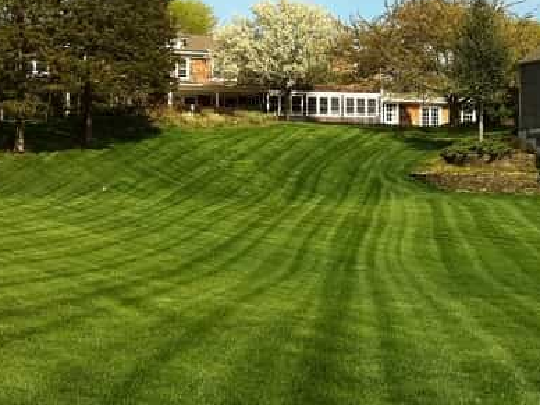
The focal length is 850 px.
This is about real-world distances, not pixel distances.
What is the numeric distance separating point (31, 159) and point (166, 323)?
3370 centimetres

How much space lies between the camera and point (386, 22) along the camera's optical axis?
62.5 metres

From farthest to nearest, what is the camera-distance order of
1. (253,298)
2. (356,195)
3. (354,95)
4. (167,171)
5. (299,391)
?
(354,95)
(167,171)
(356,195)
(253,298)
(299,391)

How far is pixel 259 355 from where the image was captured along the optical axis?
31.3 feet

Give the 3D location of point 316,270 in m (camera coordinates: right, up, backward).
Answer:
(0.94, -1.37, -17.12)

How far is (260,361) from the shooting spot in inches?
366

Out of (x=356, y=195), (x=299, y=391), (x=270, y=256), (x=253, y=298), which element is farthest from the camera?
(x=356, y=195)

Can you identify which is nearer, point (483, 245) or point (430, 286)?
point (430, 286)

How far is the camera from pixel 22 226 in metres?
24.1

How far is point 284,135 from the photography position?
50.9 m

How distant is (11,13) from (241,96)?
106ft

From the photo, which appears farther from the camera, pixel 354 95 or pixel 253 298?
pixel 354 95

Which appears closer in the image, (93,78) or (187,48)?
(93,78)

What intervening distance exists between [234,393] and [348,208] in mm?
22279

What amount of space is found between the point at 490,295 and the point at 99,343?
6813 millimetres

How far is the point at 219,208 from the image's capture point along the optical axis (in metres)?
30.6

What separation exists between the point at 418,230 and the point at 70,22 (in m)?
26.2

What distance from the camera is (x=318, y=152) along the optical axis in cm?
4587

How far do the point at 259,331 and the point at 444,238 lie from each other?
40.4ft

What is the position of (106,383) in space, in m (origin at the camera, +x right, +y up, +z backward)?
(-1.54, -1.72, -8.31)

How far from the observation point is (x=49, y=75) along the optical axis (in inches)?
1742

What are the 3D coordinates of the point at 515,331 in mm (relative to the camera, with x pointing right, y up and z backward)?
(3179, -1681, -10810)

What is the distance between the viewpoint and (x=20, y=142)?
4476 centimetres
